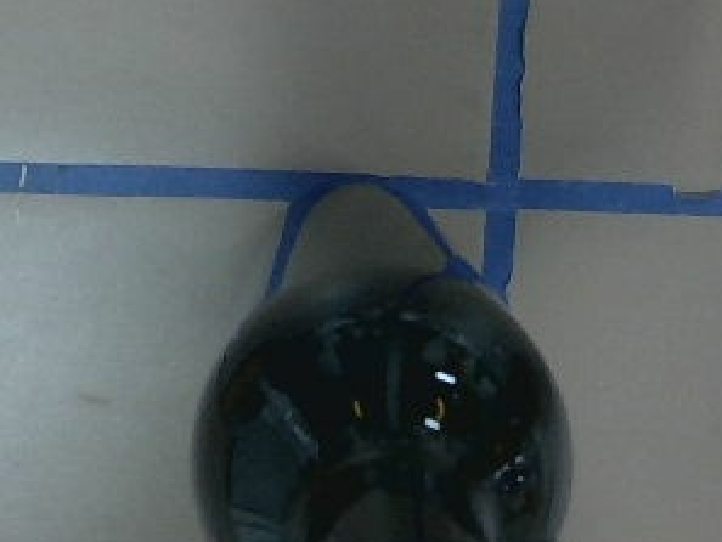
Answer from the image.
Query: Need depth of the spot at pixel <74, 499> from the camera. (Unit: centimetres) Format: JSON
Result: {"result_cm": 38.6}
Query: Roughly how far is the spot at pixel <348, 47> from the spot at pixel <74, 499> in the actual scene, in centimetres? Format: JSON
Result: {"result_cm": 17.9}
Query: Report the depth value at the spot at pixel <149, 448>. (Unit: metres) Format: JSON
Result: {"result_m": 0.384}
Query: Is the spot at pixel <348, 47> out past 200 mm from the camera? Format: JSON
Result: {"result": true}
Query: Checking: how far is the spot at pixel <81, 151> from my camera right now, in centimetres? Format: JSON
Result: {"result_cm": 36.3}
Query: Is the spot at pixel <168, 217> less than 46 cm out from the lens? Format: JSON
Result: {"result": true}
